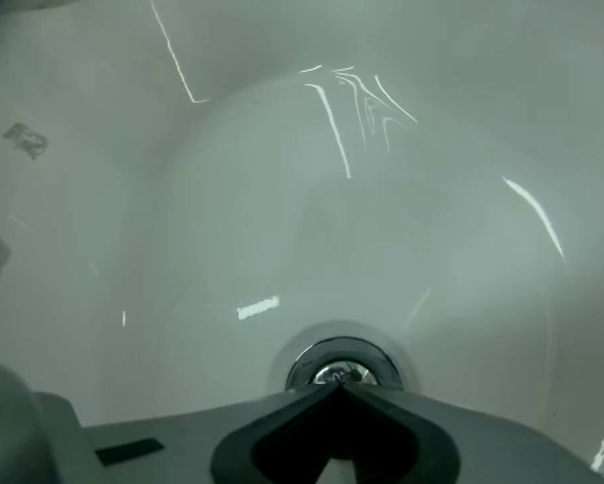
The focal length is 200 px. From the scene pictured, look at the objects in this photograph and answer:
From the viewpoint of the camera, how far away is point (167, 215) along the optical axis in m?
0.308

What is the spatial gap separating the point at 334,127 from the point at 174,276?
0.311m

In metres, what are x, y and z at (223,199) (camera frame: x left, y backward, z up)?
(0.114, -0.294, 0.062)

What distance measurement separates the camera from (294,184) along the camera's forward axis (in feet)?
0.888

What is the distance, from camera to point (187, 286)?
0.253 metres

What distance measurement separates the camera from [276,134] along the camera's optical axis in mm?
323

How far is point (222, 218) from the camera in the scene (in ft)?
0.924

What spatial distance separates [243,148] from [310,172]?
13.6 cm

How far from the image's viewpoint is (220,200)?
295mm

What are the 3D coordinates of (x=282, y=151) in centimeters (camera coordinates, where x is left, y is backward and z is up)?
(3.3, -30.1, 13.6)

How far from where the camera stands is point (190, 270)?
0.262 meters

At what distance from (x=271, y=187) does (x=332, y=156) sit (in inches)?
3.64

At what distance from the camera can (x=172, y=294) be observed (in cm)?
25.4

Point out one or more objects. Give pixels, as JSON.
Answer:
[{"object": "chrome drain stopper", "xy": [340, 368]}, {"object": "white bathtub", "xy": [360, 202]}]

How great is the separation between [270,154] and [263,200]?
85mm
